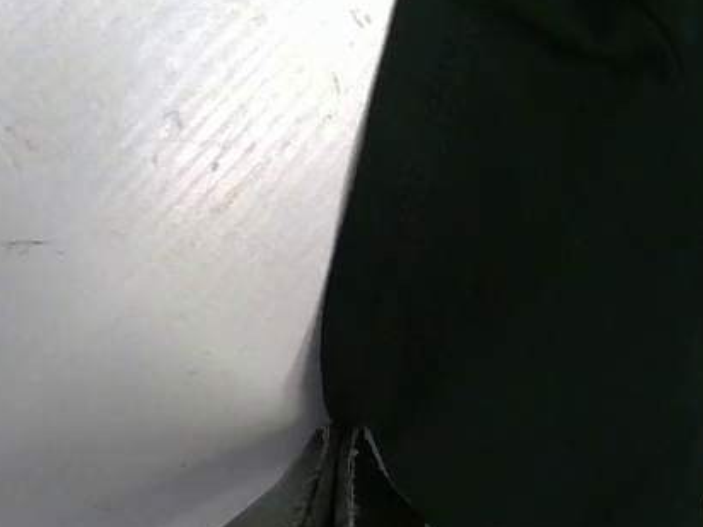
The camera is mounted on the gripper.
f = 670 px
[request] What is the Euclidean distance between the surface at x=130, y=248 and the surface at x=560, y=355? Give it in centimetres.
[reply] 12.0 centimetres
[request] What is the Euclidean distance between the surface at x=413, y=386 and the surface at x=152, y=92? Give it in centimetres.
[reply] 8.7 centimetres
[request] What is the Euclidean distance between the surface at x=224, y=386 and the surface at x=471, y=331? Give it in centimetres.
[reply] 6.3 centimetres
